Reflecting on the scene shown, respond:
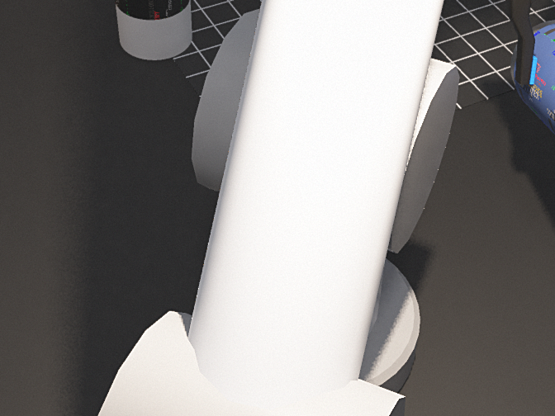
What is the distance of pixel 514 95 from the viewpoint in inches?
33.51

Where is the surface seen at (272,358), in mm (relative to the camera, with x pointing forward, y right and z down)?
(421, -2, 59)

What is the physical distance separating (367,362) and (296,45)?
0.263m

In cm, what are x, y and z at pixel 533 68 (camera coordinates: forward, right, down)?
(64.1, 15.4, -8.4)

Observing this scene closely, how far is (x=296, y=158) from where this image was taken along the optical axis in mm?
420

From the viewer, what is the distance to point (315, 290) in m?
0.422

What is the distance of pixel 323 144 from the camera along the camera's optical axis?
0.418 meters

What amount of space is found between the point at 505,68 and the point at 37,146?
14.92 inches

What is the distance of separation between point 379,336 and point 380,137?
0.795 feet

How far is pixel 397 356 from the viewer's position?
633mm

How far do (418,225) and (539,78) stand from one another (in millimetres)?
158

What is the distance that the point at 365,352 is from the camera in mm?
635

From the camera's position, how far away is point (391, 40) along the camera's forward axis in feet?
1.380

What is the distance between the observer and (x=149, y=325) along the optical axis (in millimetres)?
689

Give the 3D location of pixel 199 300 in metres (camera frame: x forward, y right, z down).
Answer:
(0.445, -0.032, 0.039)

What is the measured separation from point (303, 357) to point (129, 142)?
41.6 cm

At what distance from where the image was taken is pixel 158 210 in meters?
0.759
